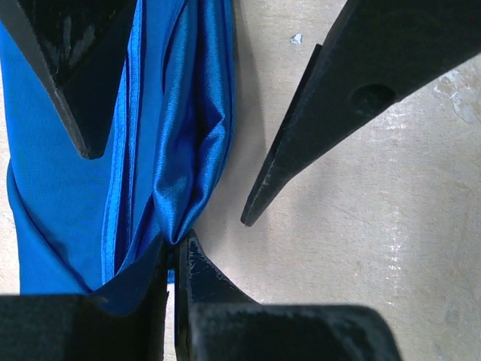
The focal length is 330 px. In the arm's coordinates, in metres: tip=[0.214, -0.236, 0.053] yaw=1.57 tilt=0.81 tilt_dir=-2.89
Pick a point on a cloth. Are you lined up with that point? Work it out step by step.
Cloth: pixel (92, 205)
Going straight down, the gripper lands at: (200, 221)
Offset right in the picture ~ -0.064 m
Offset up in the picture ~ 0.008 m
Picture right, in the arm's axes = (cos(yaw), sin(yaw)) = (cos(1.57), sin(1.57)) = (0.001, 1.000)
Picture up, in the arm's axes = (-sin(yaw), cos(yaw)) = (-1.000, 0.001)
Move = offset right * picture right + offset up * picture up = -0.064 * (0.001, 1.000) + 0.008 * (-1.000, 0.001) = (-0.008, -0.064) m
Goal = tip + move = (0.214, -0.236) + (-0.008, -0.064) = (0.206, -0.300) m
Distance to move = sqrt((-0.008)**2 + (-0.064)**2) = 0.064 m
Lined up (within 0.02 m)? 0.064 >= 0.02, so no
